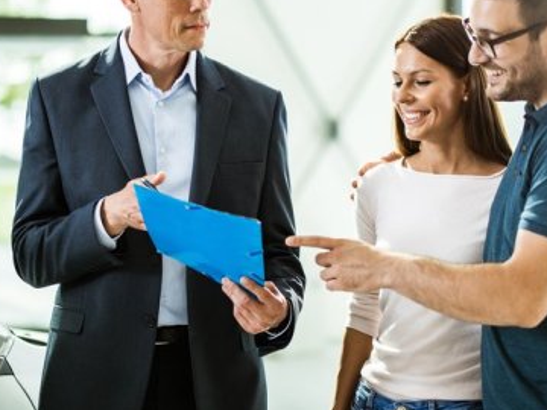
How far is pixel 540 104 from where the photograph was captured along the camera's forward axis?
2299 mm

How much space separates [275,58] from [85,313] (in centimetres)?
841

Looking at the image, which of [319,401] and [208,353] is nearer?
[208,353]

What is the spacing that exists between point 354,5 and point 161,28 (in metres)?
8.73

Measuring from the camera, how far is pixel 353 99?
11.1 m

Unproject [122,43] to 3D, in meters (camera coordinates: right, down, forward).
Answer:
(-0.28, -0.30, 2.69)

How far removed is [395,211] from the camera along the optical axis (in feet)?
8.61

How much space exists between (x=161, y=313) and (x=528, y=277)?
2.46 ft

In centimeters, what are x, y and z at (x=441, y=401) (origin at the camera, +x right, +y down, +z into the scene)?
(29, 34, 250)

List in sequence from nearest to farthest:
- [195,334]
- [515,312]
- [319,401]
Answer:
[515,312] < [195,334] < [319,401]

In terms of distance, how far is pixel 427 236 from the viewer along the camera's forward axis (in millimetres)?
2551

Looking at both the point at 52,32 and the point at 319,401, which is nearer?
the point at 319,401

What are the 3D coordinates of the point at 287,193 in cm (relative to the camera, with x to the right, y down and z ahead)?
(3, -2, 280)

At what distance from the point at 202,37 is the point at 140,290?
1.61 ft

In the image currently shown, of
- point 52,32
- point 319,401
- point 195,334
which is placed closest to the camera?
point 195,334

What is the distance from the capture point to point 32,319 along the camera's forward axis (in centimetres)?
1022

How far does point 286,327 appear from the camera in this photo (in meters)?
2.60

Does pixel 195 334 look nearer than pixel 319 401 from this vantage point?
Yes

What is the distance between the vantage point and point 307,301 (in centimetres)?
1059

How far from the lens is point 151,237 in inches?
97.0

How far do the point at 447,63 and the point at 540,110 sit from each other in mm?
340

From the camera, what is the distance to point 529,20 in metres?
2.25

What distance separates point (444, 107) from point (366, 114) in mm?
8636
